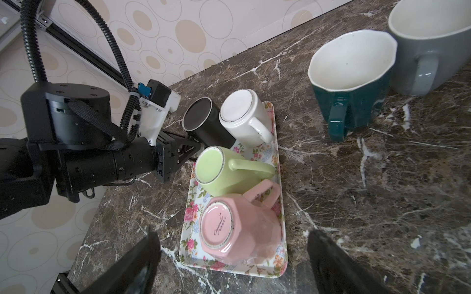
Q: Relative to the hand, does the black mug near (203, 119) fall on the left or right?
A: From what I can see, left.
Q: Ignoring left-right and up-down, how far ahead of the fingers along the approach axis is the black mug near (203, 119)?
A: Approximately 9 inches.
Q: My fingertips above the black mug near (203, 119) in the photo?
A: No.
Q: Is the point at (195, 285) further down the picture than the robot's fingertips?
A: Yes.
